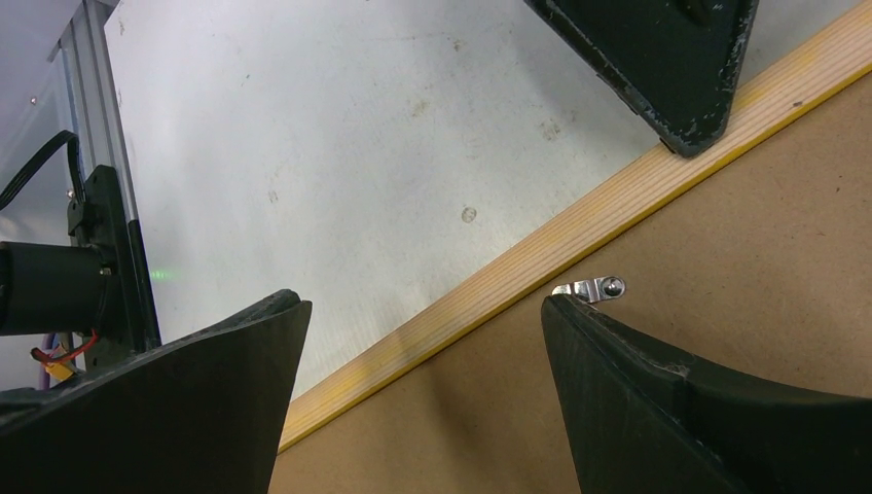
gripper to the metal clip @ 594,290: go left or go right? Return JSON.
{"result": "right"}
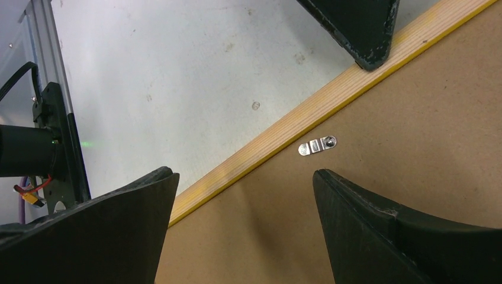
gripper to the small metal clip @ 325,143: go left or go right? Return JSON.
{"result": "right"}
